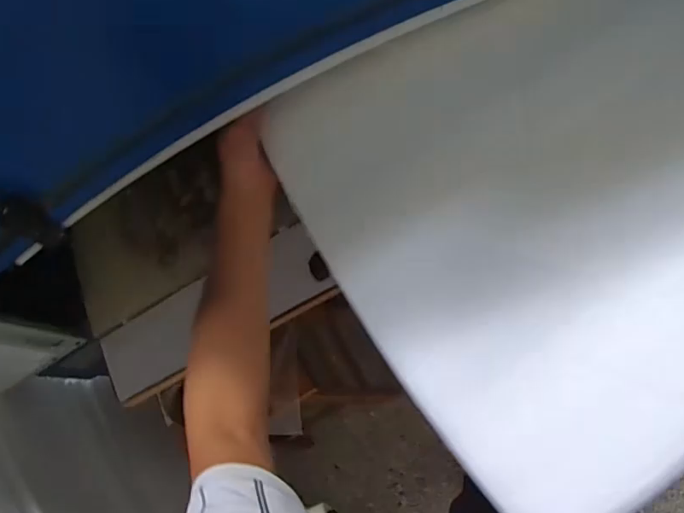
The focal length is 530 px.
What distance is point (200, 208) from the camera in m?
0.748

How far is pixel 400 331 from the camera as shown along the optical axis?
45.1 cm

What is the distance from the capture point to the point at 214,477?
0.374m

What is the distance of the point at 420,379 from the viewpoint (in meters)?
0.439

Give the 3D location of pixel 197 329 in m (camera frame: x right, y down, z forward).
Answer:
(-0.146, 0.071, 0.501)

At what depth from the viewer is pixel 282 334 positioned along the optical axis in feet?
3.060

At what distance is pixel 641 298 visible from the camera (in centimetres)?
37.3

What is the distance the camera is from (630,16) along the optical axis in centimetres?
42.9

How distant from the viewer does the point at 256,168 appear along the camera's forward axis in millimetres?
552

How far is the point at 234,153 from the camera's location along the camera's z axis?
0.560m
